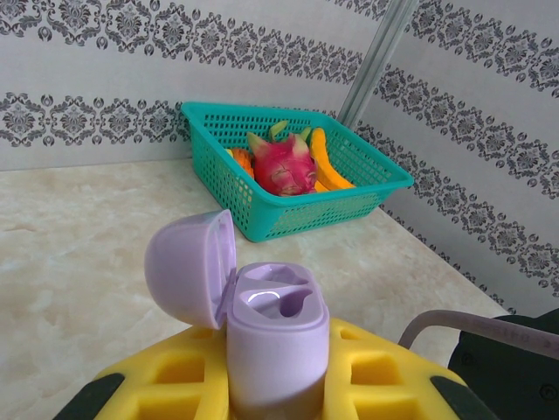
Input: Give the position of the domed lid in the camera frame (x right, y down, z forward), in centimetres.
Output: (-1.5, 0.8, 6.4)
